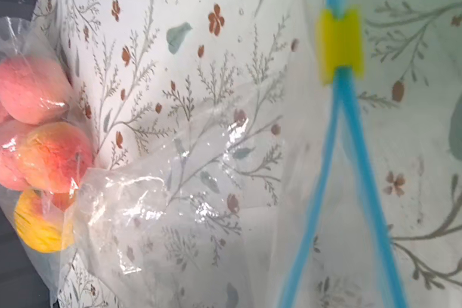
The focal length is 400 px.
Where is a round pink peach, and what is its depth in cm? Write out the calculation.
Location: (33, 88)
Opposite edges: (32, 56), (32, 123)
Span in the image = 123 - 56 = 67 px
True span ~ 6.4 cm
Depth = focal length * true span / span in the image = 400 * 6.4 / 67 = 38.2 cm
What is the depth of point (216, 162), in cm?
27.3
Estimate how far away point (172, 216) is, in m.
0.325
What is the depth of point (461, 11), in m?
0.150
